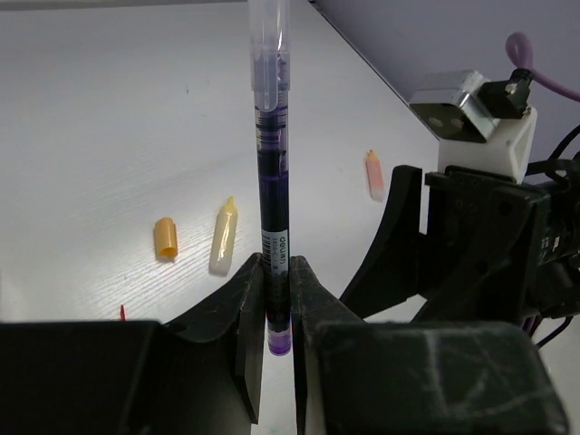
The spot at pixel (484, 95) lies at roughly 190mm from the camera.
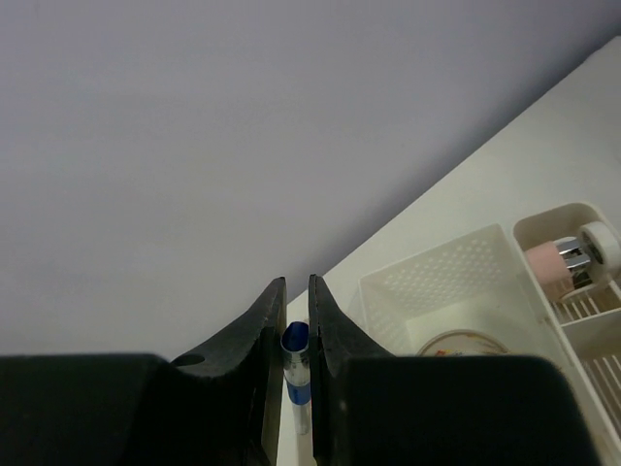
The spot at pixel (234, 16) lies at roughly 307mm from the camera.
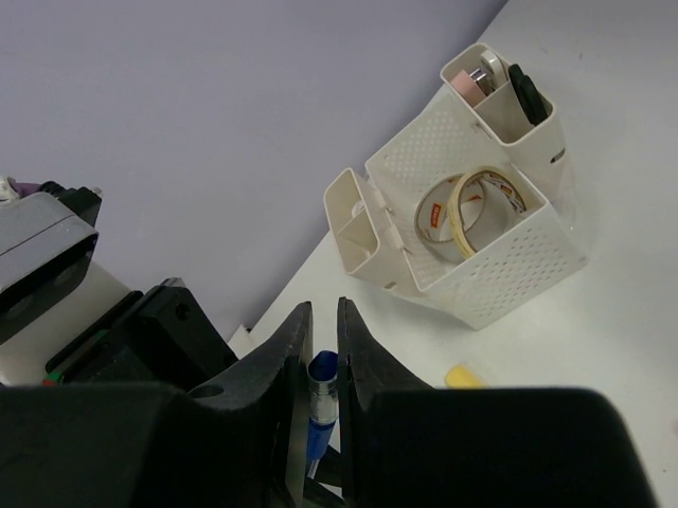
The spot at pixel (134, 248) lies at roughly 556mm from the camera.
